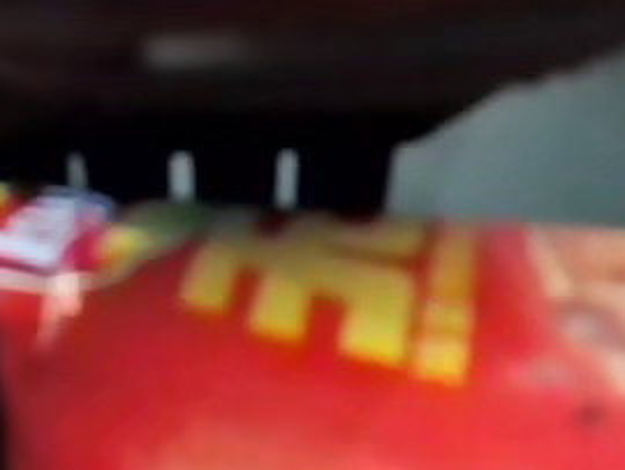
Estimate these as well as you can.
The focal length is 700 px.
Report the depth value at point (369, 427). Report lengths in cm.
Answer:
Approx. 7.9 cm.
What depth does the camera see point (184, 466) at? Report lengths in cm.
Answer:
Approx. 7.6 cm.
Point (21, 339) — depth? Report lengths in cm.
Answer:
Approx. 8.1 cm.
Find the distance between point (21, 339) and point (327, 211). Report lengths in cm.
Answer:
Approx. 4.3 cm.
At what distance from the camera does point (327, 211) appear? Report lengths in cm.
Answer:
Approx. 9.6 cm.
